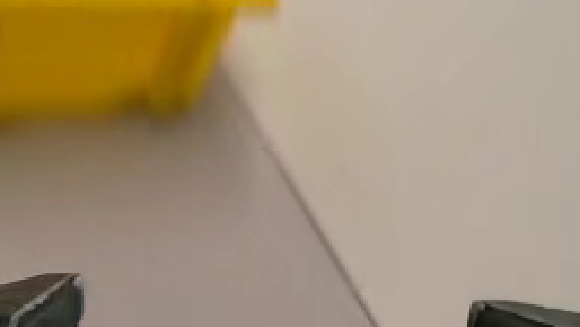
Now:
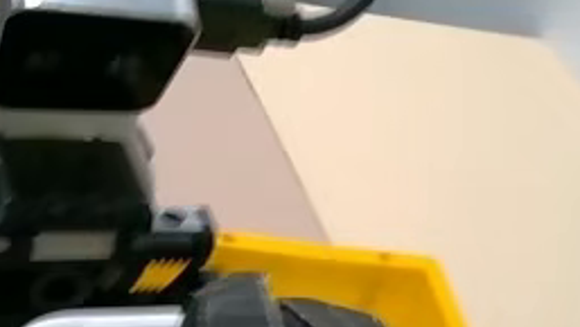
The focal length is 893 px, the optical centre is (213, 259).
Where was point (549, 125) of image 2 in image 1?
out of view
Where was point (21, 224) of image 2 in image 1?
out of view
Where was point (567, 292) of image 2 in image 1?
out of view
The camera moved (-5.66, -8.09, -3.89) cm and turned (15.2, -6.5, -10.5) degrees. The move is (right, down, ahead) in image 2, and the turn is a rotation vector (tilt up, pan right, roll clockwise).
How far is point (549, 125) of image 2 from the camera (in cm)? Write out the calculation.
In image 1: out of view, so can't triangulate
Depth by eye ≈ 80.8 cm
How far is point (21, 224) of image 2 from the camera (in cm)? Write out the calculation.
In image 1: out of view, so can't triangulate
Depth by eye ≈ 19.9 cm
